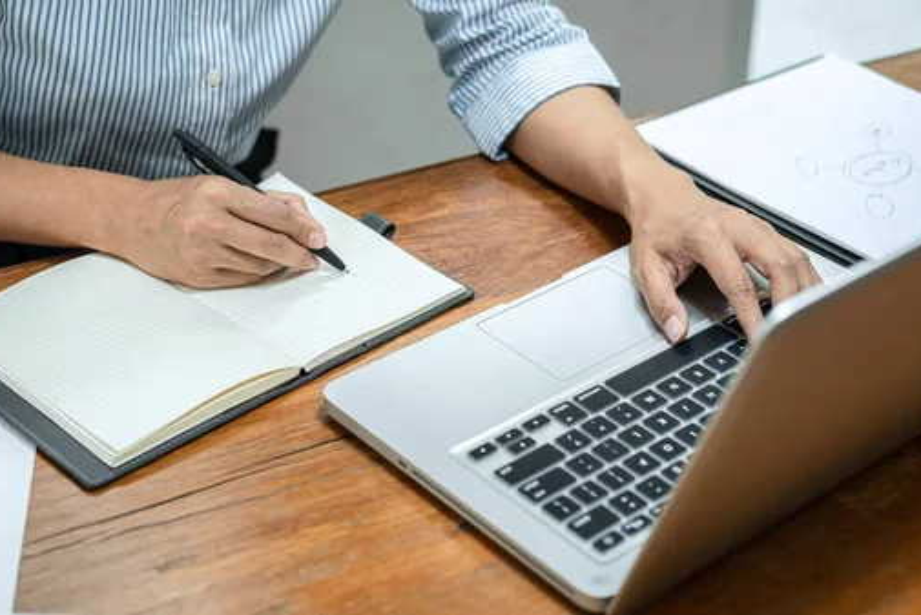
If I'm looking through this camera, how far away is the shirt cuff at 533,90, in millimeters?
approximately 1361 mm
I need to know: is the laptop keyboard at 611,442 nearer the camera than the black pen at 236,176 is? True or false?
true
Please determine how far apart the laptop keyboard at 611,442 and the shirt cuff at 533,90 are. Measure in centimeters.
approximately 42.2 cm
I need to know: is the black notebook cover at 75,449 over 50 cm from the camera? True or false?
true
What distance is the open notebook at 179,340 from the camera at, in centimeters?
approximately 109.5 cm
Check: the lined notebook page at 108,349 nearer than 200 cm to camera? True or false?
true
